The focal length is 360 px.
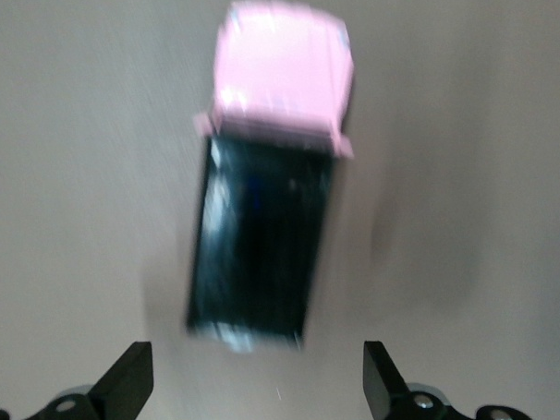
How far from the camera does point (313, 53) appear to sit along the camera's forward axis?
0.492ft

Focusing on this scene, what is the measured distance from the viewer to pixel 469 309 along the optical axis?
0.585 feet

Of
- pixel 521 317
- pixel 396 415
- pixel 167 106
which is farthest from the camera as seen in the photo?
pixel 521 317

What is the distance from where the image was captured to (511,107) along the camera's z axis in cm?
16.2

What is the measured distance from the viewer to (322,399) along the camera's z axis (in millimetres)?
185

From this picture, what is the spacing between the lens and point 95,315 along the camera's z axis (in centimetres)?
17.4

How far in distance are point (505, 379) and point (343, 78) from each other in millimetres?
175

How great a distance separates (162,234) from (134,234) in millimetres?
13

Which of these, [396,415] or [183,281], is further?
[183,281]

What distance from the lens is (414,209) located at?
0.169 meters

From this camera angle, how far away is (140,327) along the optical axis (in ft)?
0.576

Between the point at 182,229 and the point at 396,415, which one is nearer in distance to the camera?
the point at 396,415

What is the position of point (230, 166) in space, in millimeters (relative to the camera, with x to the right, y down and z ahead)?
(-18, -16, 133)

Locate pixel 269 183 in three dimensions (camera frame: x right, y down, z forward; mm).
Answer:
(-4, -10, 134)

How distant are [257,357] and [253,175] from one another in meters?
0.099

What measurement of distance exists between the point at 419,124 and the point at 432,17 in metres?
0.046

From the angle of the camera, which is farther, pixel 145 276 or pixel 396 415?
pixel 145 276

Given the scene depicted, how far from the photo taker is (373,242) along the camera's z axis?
171mm

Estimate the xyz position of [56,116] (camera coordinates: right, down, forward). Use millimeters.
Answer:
(-99, -41, 158)

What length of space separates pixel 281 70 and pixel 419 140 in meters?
0.070

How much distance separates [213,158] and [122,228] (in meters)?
0.066

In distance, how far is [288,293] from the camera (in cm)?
14.1

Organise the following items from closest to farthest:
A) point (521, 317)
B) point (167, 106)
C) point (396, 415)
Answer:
point (396, 415)
point (167, 106)
point (521, 317)
